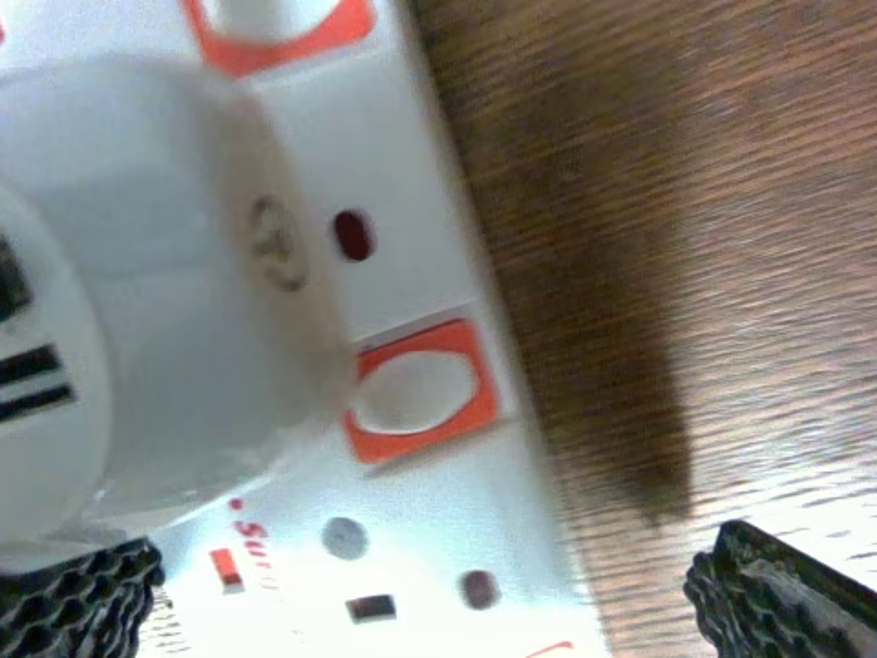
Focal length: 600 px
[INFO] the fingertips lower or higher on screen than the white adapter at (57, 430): lower
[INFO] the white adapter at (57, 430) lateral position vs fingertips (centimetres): left: 3.3
